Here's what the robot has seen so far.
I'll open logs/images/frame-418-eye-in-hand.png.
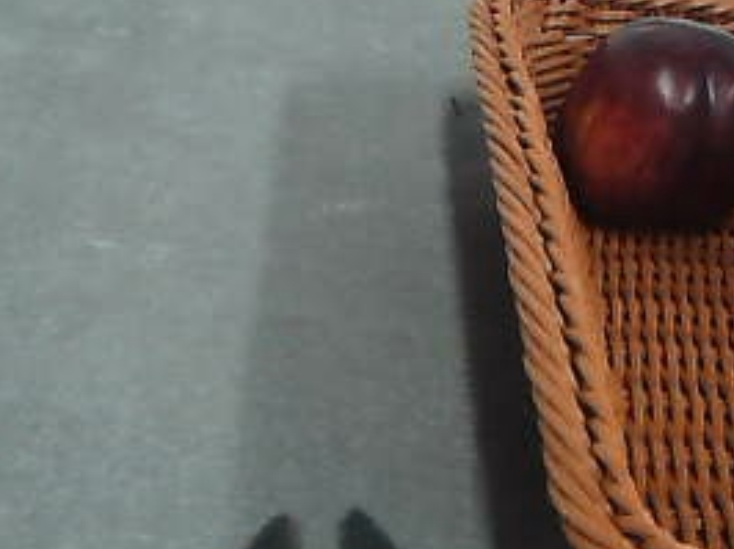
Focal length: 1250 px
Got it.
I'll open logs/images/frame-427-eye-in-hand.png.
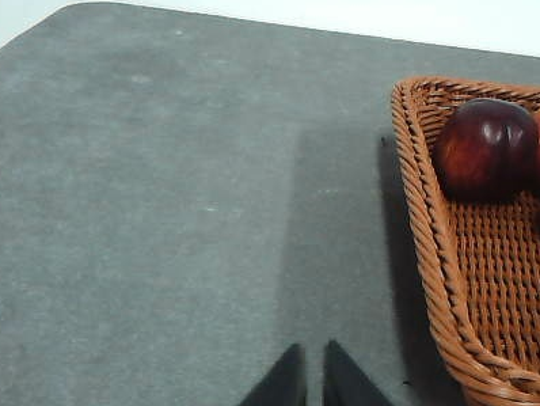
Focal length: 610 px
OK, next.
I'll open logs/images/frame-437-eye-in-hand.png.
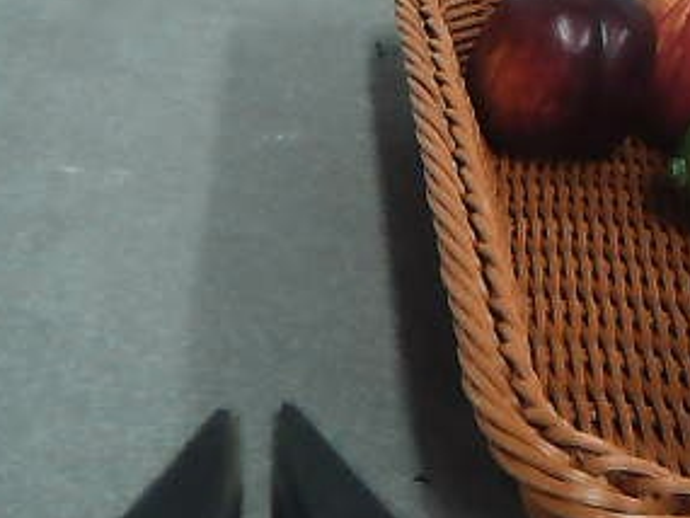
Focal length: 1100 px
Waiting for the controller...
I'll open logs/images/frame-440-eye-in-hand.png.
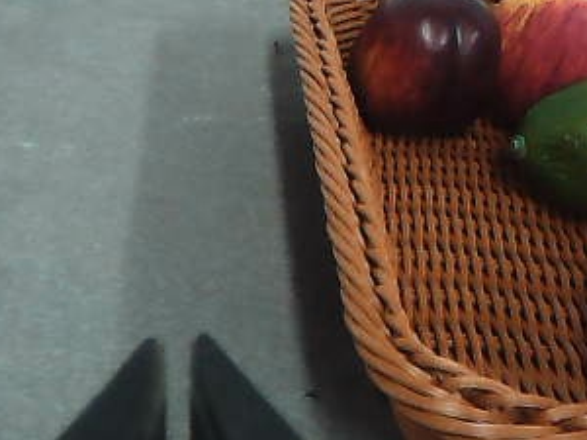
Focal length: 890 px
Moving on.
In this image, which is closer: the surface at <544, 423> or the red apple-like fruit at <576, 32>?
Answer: the surface at <544, 423>
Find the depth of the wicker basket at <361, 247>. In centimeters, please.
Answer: 24.6 centimetres
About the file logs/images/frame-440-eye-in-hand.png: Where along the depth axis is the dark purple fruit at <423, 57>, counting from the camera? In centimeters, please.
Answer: 37.2 centimetres
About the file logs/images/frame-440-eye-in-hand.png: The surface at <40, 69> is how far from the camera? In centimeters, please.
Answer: 41.3 centimetres
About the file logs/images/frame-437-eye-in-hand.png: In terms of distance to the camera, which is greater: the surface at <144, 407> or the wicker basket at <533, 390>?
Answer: the surface at <144, 407>
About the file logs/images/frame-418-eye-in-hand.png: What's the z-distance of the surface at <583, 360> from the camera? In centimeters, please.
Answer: 25.0 centimetres
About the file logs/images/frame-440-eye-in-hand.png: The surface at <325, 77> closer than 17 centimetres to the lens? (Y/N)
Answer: N
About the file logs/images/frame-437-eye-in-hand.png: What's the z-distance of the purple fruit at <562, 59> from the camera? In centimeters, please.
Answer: 36.9 centimetres
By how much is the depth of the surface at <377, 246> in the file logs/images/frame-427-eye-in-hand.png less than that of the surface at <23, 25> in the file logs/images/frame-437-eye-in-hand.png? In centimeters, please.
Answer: 8.9 centimetres
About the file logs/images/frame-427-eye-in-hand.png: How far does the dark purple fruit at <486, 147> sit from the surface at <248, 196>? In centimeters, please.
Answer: 14.9 centimetres
